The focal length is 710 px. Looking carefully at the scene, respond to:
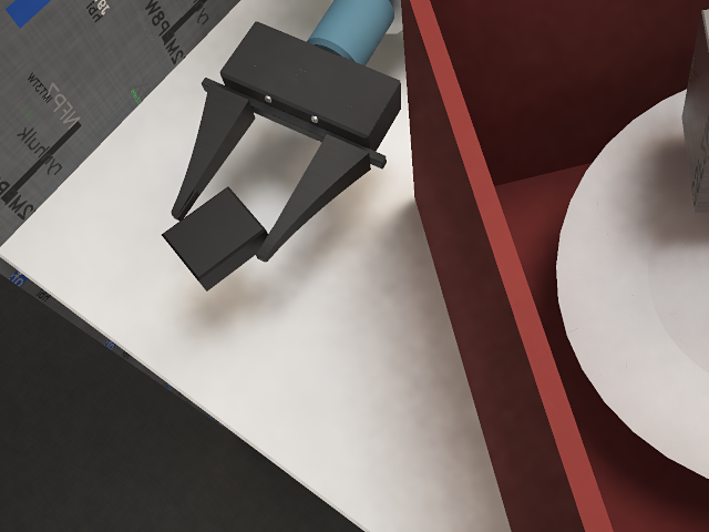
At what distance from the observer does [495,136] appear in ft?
1.52

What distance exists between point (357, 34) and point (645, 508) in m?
0.35

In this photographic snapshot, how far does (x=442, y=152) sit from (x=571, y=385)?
0.679 ft

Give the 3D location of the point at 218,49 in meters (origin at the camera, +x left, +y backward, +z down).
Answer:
(0.115, -0.608, -0.184)

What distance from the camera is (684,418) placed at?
370 mm

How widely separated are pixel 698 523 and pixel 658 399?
0.10 meters

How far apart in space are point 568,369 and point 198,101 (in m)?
0.36

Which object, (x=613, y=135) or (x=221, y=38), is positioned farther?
(x=221, y=38)

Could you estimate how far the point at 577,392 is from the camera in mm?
454

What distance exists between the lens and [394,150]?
1.798ft

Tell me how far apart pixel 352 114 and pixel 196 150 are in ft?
0.33

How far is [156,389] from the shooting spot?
1.30 meters

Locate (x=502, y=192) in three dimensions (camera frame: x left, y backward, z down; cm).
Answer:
(-11.0, -51.9, -5.5)

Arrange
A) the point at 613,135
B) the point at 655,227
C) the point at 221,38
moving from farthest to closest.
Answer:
the point at 221,38, the point at 613,135, the point at 655,227

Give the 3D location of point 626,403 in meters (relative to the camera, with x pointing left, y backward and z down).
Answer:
(-0.150, -0.381, 0.076)

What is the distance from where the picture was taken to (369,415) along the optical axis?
1.532 feet

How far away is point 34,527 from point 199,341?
93.0 cm

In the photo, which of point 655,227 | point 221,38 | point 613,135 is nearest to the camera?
point 655,227

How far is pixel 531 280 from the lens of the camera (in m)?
0.49

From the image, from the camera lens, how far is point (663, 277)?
15.78 inches

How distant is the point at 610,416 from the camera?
44.5 centimetres

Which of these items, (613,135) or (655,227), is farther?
(613,135)
